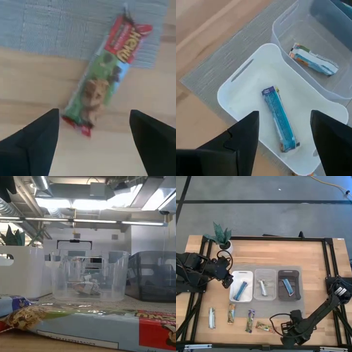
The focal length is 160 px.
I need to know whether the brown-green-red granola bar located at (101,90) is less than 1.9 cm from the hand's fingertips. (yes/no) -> No.
